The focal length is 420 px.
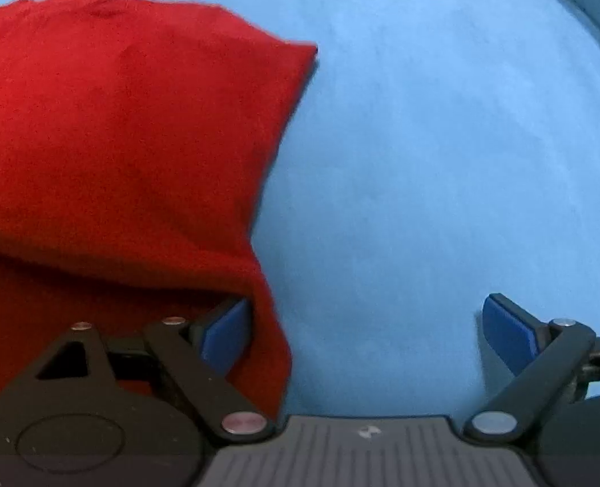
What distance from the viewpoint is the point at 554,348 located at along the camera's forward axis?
7.8 cm

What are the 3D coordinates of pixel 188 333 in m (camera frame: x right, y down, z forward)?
(-0.029, 0.023, 0.104)

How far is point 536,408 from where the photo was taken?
0.059m

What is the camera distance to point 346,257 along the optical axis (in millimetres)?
174

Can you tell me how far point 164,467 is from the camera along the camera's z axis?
0.172ft

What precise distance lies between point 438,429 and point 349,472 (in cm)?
1.6

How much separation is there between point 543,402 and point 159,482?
62 millimetres

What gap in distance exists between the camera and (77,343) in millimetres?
89

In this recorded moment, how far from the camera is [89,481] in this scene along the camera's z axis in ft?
0.157

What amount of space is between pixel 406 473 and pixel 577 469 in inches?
0.95

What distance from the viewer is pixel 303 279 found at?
0.554ft

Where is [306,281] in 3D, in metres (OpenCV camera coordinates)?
(0.003, 0.015, 0.168)

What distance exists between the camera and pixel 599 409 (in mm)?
53

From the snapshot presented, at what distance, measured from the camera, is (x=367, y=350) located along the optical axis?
0.504 feet

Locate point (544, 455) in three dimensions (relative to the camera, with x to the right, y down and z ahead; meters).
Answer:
(0.033, 0.031, 0.048)
